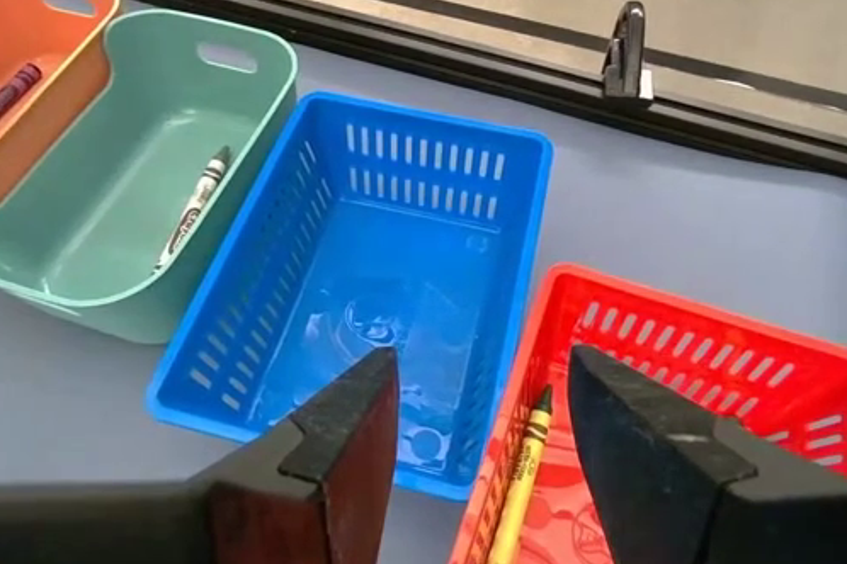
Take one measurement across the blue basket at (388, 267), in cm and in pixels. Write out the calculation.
Real size ~ 11.3 cm
Edge pixels: (224, 242), (521, 323)
Size in pixels = sqrt((521 - 224)**2 + (323 - 242)**2) = 308 px
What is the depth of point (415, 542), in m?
0.206
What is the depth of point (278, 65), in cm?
26.8
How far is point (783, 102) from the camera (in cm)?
155.8
